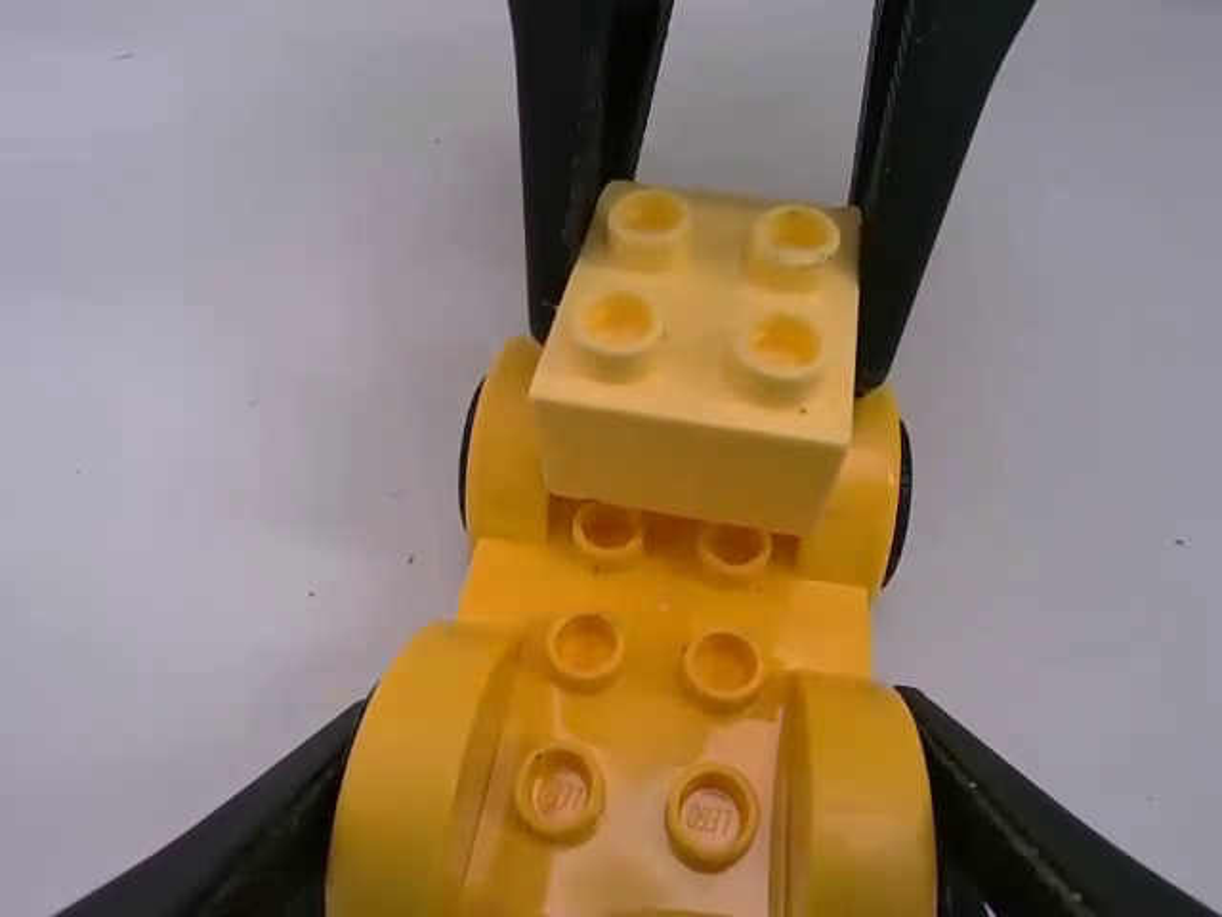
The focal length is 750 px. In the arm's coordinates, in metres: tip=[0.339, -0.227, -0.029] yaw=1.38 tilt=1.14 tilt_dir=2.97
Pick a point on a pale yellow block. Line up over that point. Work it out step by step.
Pale yellow block: pixel (694, 459)
Going straight down, the gripper lands at: (631, 736)
Offset right in the picture: about 0.009 m
Offset up in the picture: about 0.017 m
Picture right, in the arm's axes = (cos(yaw), sin(yaw)) = (cos(1.38), sin(1.38)) = (0.190, 0.982)
Picture up, in the arm's axes = (-sin(yaw), cos(yaw)) = (-0.982, 0.190)
Move = offset right * picture right + offset up * picture up = 0.009 * (0.190, 0.982) + 0.017 * (-0.982, 0.190) = (-0.015, 0.012) m
Goal = tip + move = (0.339, -0.227) + (-0.015, 0.012) = (0.324, -0.215) m
Length of the move = sqrt((-0.015)^2 + 0.012^2) = 0.019 m
Already lined up (within 0.02 m)? 0.019 < 0.02, so yes
